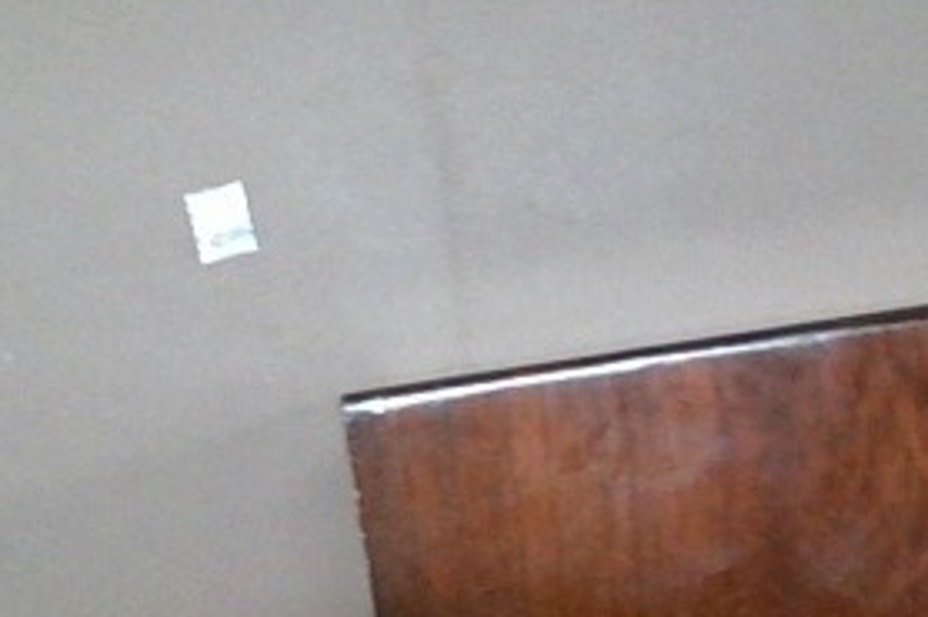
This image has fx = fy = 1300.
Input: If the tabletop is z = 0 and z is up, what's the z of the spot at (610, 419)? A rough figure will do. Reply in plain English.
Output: Relative to the tabletop, the height of the spot at (610, 419) is 21 centimetres.
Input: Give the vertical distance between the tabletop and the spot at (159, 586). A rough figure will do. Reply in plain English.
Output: Measured up from the tabletop, the spot at (159, 586) is at 0 centimetres.
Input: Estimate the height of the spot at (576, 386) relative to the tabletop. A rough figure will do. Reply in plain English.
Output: The spot at (576, 386) is 21 centimetres above the tabletop.
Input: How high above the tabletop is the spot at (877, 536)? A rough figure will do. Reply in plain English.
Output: Measured up from the tabletop, the spot at (877, 536) is at 21 centimetres.
